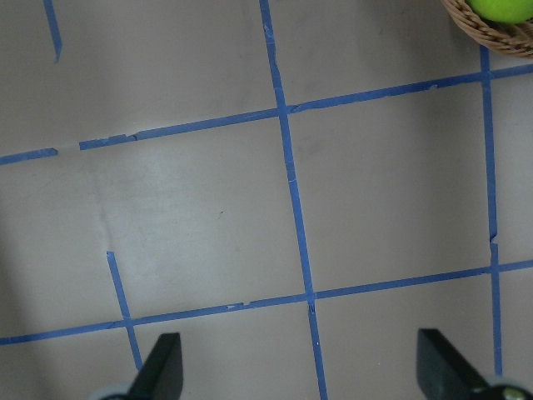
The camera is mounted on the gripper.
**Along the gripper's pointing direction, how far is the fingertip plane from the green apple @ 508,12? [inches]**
Close to 9.1 in.

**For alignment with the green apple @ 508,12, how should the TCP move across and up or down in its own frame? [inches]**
You'd move 8.5 in to the right and 8.3 in up.

